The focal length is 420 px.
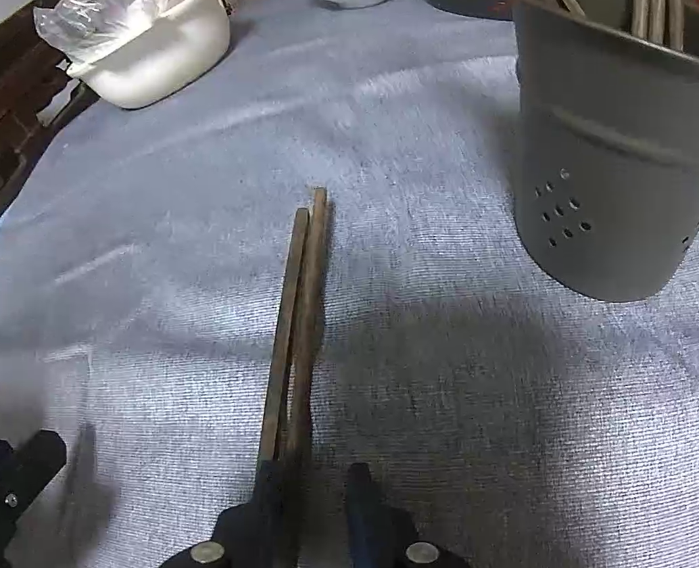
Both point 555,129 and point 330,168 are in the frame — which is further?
point 330,168

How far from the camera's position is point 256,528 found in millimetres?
80

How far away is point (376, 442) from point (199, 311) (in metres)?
0.10

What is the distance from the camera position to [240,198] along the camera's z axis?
22.0 cm

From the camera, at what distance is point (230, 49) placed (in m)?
0.39

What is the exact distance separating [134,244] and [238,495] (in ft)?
0.55

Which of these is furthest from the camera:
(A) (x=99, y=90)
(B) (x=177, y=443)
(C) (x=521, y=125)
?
(A) (x=99, y=90)

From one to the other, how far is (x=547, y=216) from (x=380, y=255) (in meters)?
0.07

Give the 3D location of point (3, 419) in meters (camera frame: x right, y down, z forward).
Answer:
(-0.213, 0.073, 0.180)

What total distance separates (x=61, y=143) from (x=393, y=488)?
1.723 feet

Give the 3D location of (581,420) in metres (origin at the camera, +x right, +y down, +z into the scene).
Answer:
(0.077, 0.040, 0.115)

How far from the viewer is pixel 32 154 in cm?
42.0

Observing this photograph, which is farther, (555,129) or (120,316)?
(120,316)

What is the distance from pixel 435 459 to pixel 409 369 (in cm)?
3.3

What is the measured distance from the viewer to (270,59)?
33.4cm

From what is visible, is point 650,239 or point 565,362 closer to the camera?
point 650,239

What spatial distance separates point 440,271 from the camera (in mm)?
160

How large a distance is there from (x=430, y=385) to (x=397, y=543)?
6.4 centimetres

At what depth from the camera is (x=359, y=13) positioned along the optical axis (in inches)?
14.15

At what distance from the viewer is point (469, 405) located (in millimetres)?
128

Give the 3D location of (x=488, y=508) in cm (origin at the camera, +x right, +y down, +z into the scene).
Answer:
(4.4, 6.5, 10.8)

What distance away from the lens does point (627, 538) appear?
89 mm

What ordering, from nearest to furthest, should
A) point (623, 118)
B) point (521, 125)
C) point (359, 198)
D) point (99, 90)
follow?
point (623, 118)
point (521, 125)
point (359, 198)
point (99, 90)
